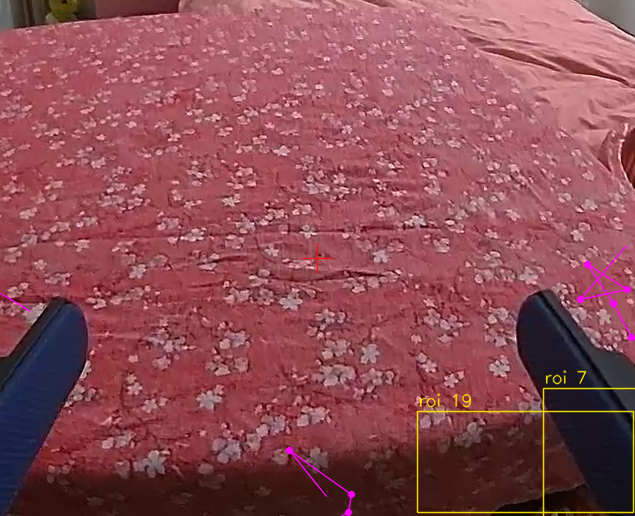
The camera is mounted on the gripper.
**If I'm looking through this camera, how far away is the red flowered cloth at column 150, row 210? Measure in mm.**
About 309 millimetres

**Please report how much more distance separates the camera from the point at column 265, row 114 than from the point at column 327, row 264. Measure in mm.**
About 121 millimetres

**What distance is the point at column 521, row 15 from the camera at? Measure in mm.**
About 1508 millimetres

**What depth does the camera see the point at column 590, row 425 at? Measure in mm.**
About 83 millimetres

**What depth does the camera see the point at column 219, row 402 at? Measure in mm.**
About 218 millimetres

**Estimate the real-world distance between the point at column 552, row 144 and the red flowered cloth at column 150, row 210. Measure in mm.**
About 300 millimetres

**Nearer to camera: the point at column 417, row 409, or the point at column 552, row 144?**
The point at column 417, row 409

